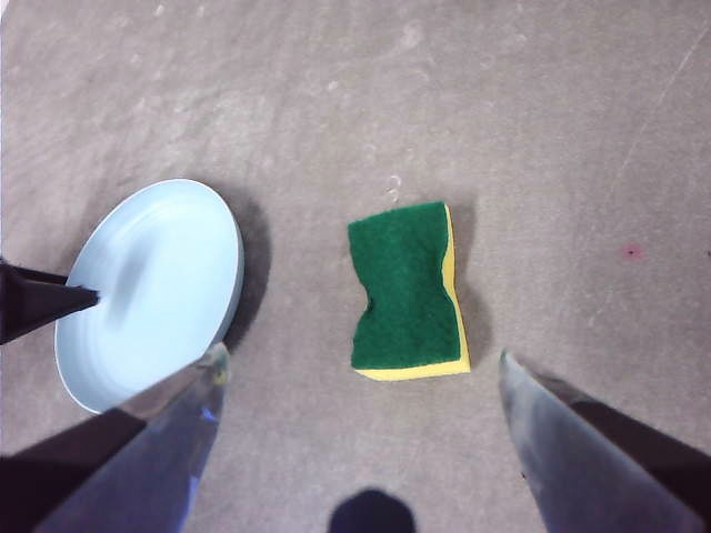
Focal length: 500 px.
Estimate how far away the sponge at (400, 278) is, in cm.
30.6
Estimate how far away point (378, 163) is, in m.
0.382
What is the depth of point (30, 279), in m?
0.450
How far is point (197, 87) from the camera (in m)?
0.520
